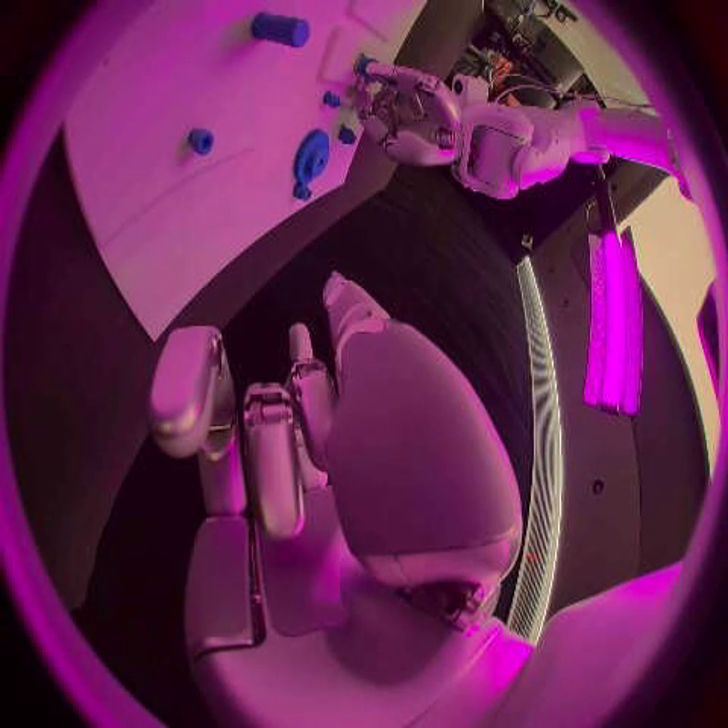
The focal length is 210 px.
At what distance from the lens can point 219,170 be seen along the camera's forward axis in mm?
117

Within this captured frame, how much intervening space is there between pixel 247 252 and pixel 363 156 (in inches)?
12.17

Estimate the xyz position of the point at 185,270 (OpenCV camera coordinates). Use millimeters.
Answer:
(-168, -72, 149)

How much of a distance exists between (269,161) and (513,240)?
3.640 meters

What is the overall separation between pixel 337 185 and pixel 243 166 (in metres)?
0.263

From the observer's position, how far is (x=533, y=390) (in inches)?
54.11

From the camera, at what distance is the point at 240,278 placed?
262 mm

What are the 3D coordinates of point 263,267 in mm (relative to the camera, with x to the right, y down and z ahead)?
(-160, -129, 308)

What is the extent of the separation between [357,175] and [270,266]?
27.1cm

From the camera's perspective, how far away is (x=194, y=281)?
17.0 centimetres

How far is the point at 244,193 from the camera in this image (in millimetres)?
164

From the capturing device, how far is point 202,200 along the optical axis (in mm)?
122

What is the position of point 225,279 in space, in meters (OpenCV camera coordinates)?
(-0.177, -0.089, 0.230)

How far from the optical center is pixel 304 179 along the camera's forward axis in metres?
0.223

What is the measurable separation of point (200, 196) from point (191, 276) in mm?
73

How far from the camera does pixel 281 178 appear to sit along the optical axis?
0.198 meters

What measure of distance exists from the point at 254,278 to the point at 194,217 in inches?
7.01

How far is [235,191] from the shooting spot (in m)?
0.151
